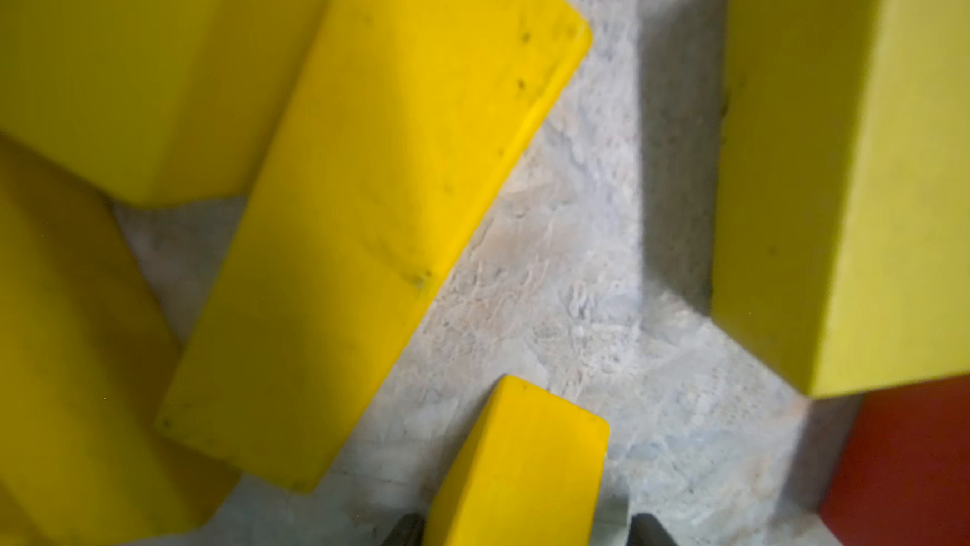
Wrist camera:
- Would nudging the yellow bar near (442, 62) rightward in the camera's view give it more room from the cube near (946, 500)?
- no
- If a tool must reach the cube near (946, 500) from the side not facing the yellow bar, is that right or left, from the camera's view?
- right
